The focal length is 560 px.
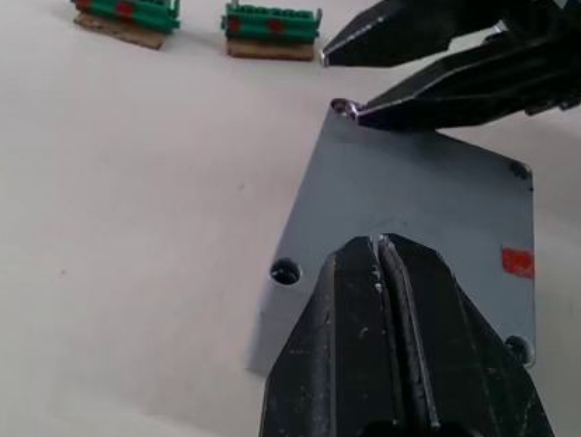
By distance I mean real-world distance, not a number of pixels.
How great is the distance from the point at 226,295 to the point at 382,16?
10.9cm

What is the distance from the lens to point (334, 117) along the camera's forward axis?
175mm

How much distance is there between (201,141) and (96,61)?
2.56 inches

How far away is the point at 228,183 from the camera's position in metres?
0.226

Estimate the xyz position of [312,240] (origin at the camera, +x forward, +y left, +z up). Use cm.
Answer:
(14.3, -0.6, -0.6)

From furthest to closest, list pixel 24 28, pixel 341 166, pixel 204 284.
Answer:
pixel 24 28 → pixel 204 284 → pixel 341 166

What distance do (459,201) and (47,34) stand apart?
204mm

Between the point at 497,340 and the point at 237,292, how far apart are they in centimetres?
13.8

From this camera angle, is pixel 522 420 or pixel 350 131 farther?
pixel 350 131

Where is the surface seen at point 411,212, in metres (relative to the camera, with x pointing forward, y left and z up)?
(0.153, -0.034, 0.002)

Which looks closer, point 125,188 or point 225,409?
point 225,409

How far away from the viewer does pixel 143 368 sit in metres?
0.176

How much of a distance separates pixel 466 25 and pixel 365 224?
8.8cm

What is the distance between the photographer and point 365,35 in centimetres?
18.2

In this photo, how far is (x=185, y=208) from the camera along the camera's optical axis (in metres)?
0.215

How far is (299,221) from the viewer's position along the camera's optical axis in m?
0.147

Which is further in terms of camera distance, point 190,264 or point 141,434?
point 190,264

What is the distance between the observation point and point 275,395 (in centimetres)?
6.3

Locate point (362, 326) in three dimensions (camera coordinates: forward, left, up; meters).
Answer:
(0.067, -0.009, -0.013)

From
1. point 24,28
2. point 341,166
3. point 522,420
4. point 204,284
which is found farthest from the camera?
point 24,28

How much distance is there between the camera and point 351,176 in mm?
158

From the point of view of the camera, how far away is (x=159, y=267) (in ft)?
0.648

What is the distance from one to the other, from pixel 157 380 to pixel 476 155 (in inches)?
4.85
